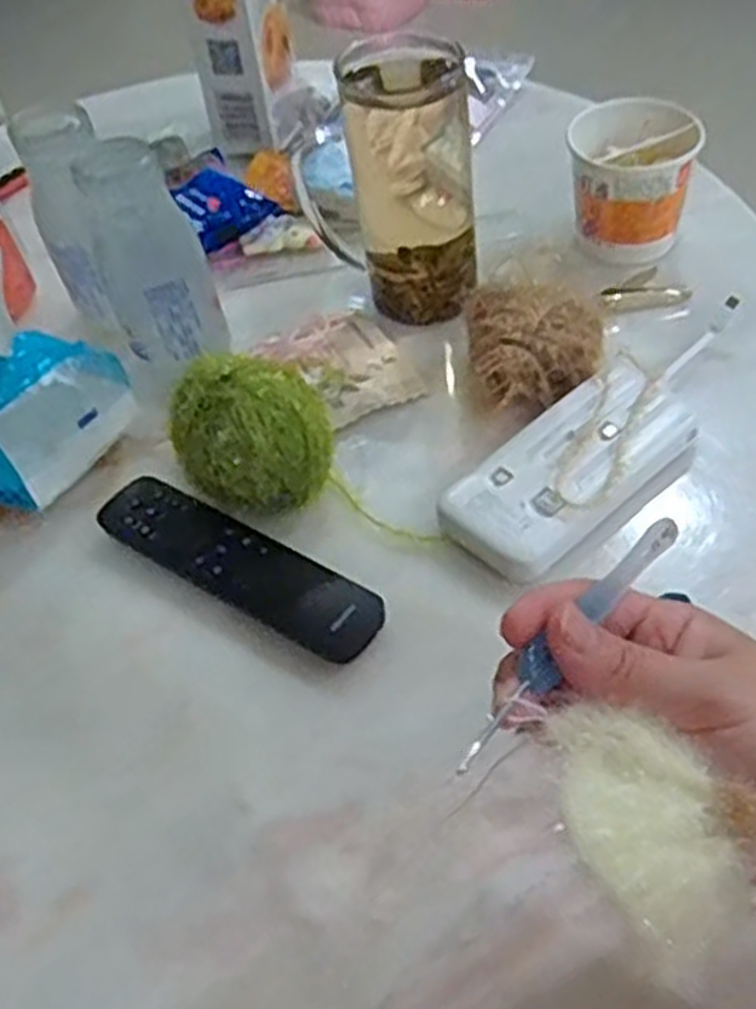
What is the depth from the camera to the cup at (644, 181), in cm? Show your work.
Edges: (636, 97), (636, 264)
Real size across the view ~ 10.6 cm
Size in pixels = 264 - 97 = 167 px
Focal length ~ 930 px
Depth = focal length * real size / size in pixels = 930 * 10.6 / 167 = 59.0 cm
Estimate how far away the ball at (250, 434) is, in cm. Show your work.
Edges: (168, 434), (334, 434)
Real size across the view ~ 8.4 cm
Size in pixels = 334 - 168 = 166 px
Depth = focal length * real size / size in pixels = 930 * 8.4 / 166 = 47.1 cm
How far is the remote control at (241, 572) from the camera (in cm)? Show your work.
Edges: (112, 496), (374, 640)
Real size across the view ~ 15.1 cm
Size in pixels = sqrt((374 - 112)**2 + (640 - 496)**2) = 299 px
Depth = focal length * real size / size in pixels = 930 * 15.1 / 299 = 47.0 cm
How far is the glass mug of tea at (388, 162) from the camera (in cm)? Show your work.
Edges: (391, 34), (405, 325)
Real size across the view ~ 16.8 cm
Size in pixels = sqrt((405 - 391)**2 + (325 - 34)**2) = 291 px
Depth = focal length * real size / size in pixels = 930 * 16.8 / 291 = 53.7 cm
